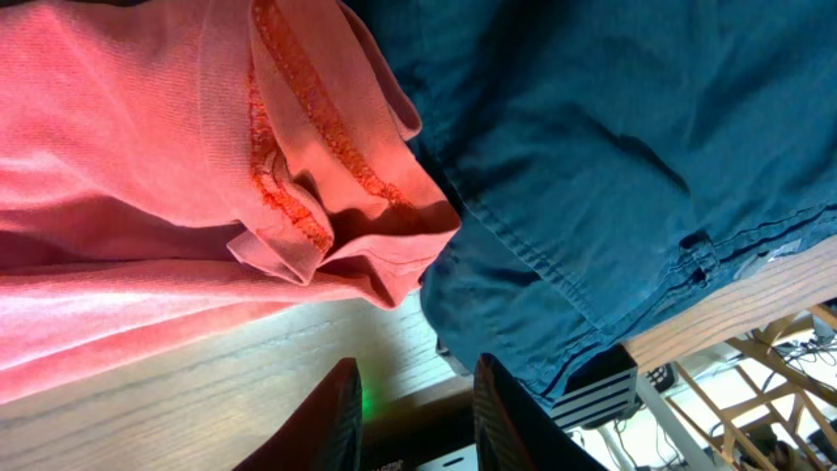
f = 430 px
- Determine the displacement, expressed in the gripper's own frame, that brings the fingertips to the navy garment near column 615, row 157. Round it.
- 7 centimeters to the right, 3 centimeters up, 7 centimeters forward.
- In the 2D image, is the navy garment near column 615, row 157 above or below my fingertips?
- Above.
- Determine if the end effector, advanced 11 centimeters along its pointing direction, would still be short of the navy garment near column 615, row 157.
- Nope.
